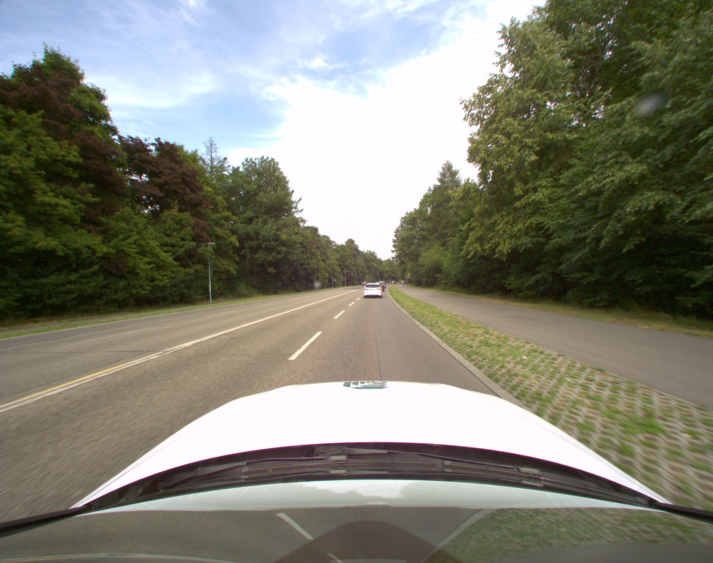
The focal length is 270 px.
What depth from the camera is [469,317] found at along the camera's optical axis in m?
10.6

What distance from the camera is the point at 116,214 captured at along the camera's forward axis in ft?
55.7

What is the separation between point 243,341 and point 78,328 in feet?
24.7

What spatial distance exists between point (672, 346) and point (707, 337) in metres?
1.62

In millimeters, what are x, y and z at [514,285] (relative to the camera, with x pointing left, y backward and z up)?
(-9578, -16689, -332)

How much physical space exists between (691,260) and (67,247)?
2443cm

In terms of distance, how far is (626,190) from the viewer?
8.55 meters

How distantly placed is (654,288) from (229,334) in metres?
13.6

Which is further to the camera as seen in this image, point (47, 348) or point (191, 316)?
point (191, 316)

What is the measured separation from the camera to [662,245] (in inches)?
352

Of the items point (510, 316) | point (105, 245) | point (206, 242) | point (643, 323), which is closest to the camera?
point (643, 323)

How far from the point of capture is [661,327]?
23.3ft

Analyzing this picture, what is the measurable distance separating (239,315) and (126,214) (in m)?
10.4

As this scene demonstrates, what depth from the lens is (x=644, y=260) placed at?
908 centimetres

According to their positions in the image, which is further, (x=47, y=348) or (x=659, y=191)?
(x=659, y=191)

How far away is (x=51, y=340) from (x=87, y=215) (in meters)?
11.7

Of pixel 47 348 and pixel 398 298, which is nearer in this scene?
pixel 47 348

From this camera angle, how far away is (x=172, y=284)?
20009 mm

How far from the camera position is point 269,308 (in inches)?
632

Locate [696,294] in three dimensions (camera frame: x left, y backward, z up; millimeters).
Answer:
(-8976, -7140, -395)

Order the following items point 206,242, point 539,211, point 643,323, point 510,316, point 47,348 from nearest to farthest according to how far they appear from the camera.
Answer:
point 47,348 → point 643,323 → point 510,316 → point 539,211 → point 206,242

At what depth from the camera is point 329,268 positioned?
7616cm

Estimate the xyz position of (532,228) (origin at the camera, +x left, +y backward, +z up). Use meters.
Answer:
(-9.18, -14.29, 2.74)
